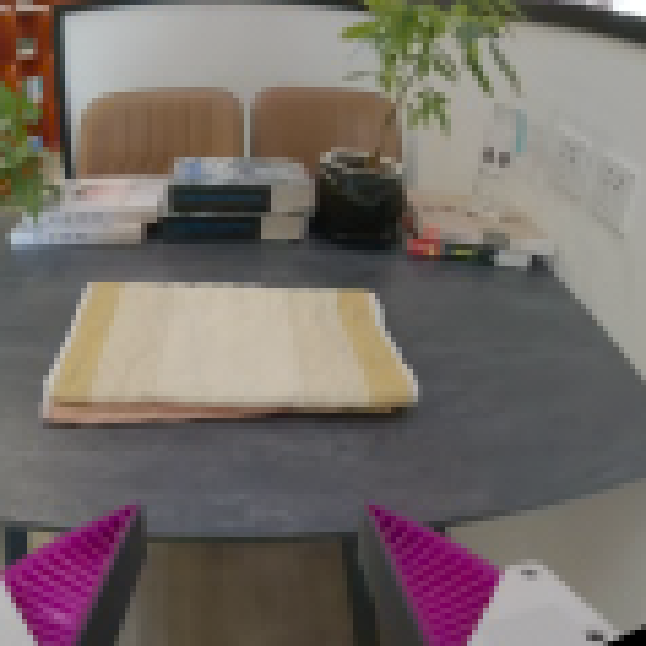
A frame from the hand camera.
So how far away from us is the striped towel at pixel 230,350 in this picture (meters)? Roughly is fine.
0.44 m
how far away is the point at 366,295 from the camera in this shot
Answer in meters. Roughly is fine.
0.54 m
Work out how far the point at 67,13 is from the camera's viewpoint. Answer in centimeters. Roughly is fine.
122 cm
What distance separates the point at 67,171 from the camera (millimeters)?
1538 mm
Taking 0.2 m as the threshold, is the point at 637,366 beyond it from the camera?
Yep
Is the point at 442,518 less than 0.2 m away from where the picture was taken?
Nope
